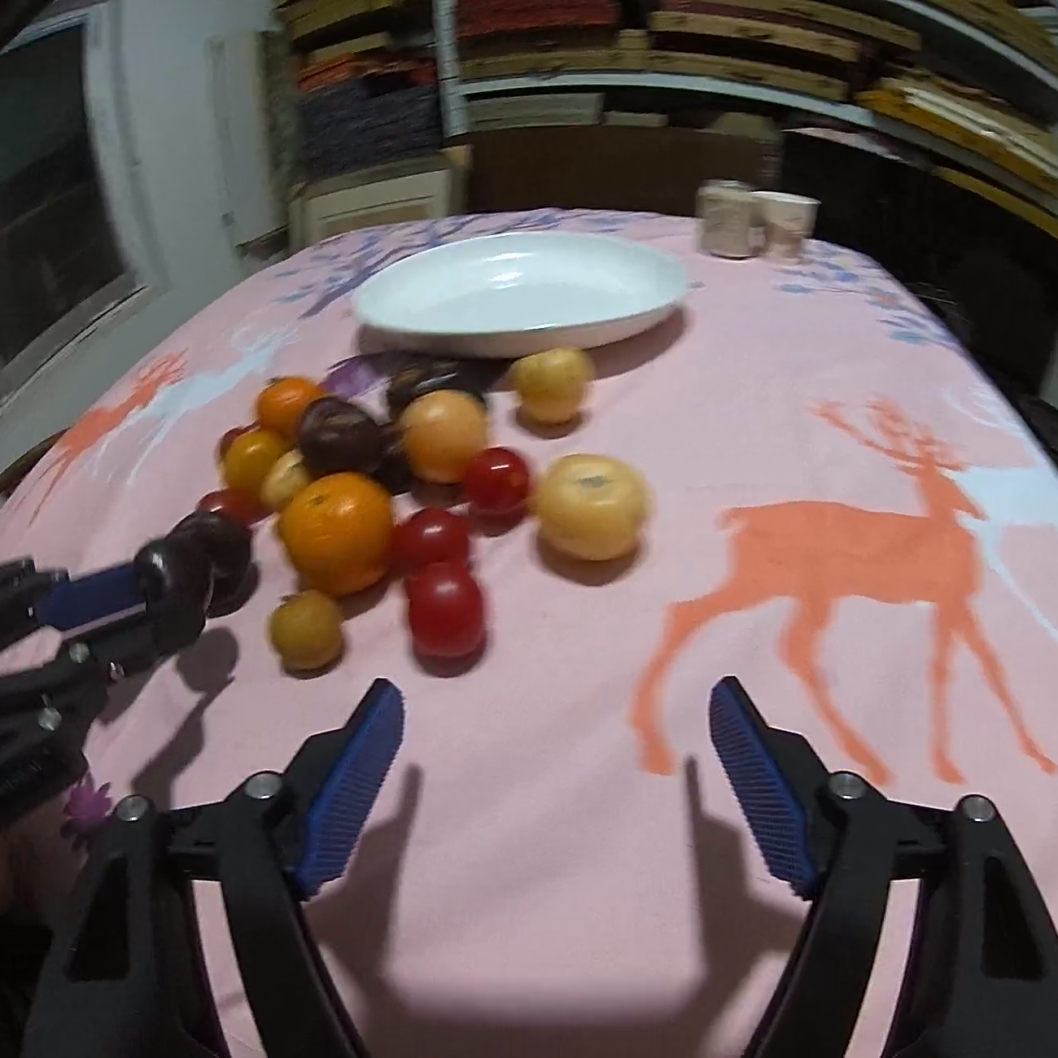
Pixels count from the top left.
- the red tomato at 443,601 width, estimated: 2.6 cm
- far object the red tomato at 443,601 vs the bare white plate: The bare white plate
